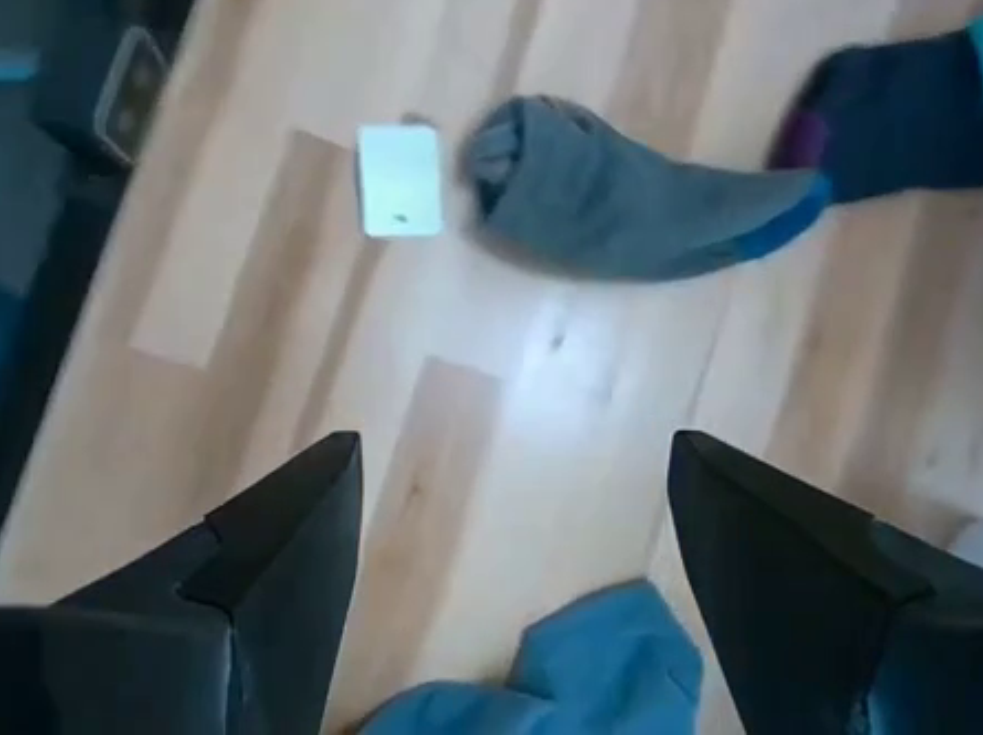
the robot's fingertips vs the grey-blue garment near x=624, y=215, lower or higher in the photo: lower
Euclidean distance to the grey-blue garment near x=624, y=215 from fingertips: 23.0 cm
